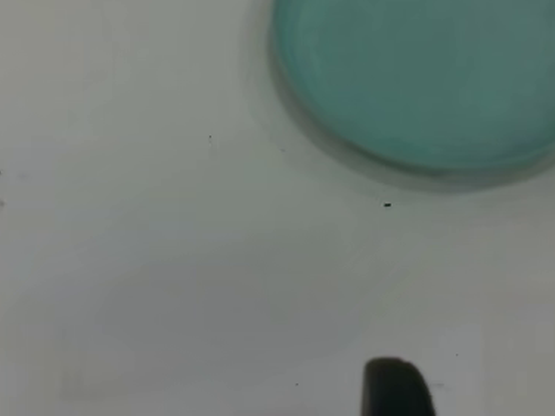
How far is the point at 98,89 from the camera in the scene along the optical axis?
1.671 feet

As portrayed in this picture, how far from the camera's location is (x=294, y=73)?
500 millimetres

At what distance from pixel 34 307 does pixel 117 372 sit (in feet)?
0.183

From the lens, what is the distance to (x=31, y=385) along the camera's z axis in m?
0.433

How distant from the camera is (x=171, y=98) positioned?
50.5cm

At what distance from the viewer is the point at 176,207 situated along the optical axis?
1.556ft

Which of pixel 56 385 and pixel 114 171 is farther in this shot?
pixel 114 171

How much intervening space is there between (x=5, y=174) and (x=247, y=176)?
0.131 m

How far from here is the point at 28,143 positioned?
495 mm

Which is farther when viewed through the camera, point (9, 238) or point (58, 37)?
point (58, 37)

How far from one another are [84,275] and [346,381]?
14.2 cm

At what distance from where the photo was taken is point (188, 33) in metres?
0.525

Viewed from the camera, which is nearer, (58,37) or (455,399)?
(455,399)

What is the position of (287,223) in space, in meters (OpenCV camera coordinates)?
(0.005, 0.008, 0.468)

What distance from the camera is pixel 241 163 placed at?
48.5 centimetres

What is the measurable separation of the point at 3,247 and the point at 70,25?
144 millimetres

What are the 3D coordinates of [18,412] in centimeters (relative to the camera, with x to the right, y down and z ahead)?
(-12.3, 9.7, 42.7)

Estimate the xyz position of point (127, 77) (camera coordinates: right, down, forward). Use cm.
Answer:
(-8.5, -7.4, 51.2)

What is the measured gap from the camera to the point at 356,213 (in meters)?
0.470

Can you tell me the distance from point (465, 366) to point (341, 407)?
0.205ft
